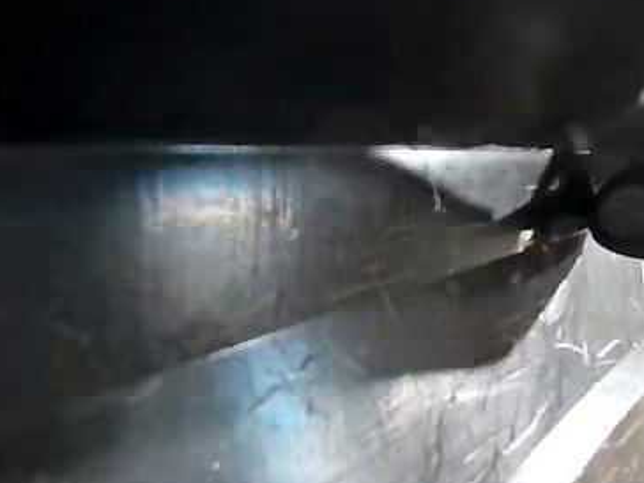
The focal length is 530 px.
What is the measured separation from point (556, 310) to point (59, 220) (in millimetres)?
79

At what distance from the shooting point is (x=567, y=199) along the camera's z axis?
0.084 meters

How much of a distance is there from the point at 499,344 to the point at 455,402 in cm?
1.5

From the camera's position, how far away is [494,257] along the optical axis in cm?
8.2

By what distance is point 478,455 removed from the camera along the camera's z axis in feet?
0.239

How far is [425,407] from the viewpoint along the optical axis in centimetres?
7.0

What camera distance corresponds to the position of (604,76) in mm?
62

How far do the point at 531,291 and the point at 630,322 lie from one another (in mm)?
32

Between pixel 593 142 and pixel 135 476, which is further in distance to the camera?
pixel 593 142

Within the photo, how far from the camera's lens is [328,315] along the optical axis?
0.067m

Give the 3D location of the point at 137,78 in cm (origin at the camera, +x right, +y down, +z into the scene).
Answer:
(-1.7, -1.5, 5.3)

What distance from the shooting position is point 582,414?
88 mm

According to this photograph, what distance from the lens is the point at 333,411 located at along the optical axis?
2.47 inches

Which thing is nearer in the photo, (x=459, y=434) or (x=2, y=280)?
(x=2, y=280)

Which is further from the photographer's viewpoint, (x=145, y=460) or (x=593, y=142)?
(x=593, y=142)

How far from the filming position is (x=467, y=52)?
0.060 metres

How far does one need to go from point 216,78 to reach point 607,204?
64 millimetres

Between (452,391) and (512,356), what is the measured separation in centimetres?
1.6

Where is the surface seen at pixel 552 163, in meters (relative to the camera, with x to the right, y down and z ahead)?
(0.036, -0.012, 0.081)

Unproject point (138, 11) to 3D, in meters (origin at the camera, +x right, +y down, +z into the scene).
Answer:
(-0.015, -0.019, 0.050)
